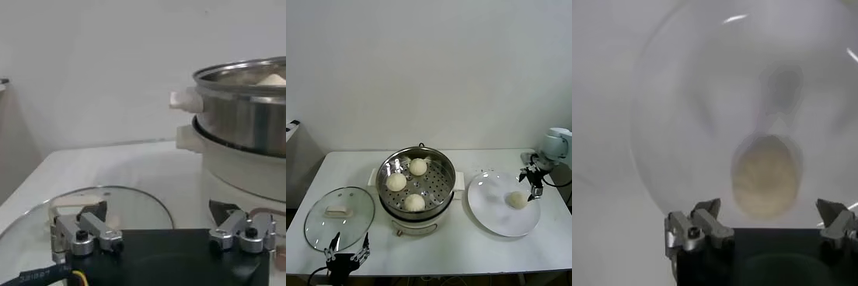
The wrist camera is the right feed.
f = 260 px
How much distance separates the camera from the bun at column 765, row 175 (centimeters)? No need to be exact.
Approx. 31 centimeters.
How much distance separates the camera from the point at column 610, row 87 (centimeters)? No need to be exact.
Approx. 32 centimeters.
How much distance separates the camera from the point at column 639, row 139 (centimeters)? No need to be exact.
Approx. 31 centimeters.
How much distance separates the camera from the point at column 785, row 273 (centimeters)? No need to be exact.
Approx. 12 centimeters.
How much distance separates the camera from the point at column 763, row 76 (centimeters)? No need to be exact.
Approx. 30 centimeters.
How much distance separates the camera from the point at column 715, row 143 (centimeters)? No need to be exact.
Approx. 31 centimeters.
